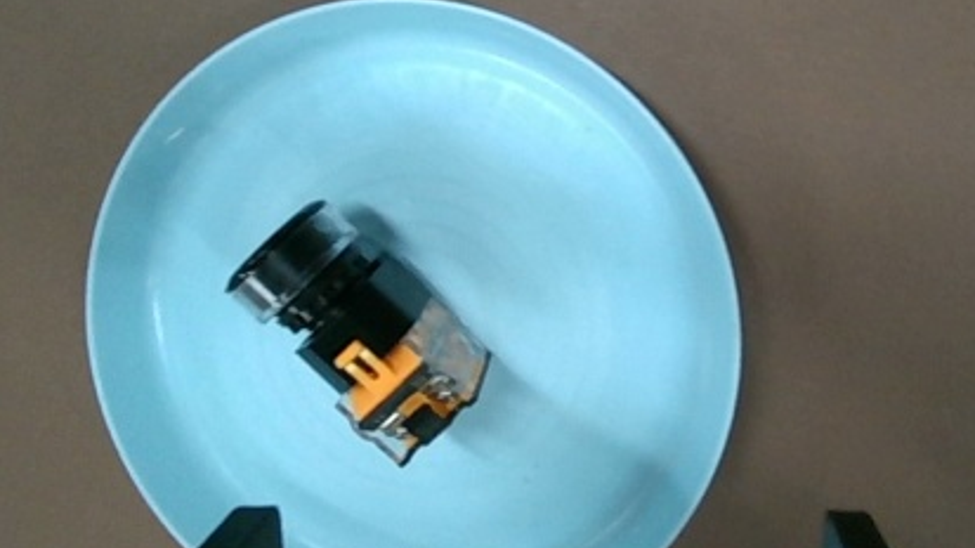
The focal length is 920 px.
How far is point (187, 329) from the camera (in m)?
0.273
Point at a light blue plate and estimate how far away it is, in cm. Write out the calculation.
Position in the image: (478, 145)
Edges: (143, 129), (687, 516)
Span in the image = √((687 − 143)² + (516 − 129)²) = 668 px
Physical span ≈ 18.6 cm
Depth = focal length × physical span / span in the image = 920 × 18.6 / 668 = 25.6 cm
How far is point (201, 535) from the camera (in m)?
0.268
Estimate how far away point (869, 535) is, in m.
0.138
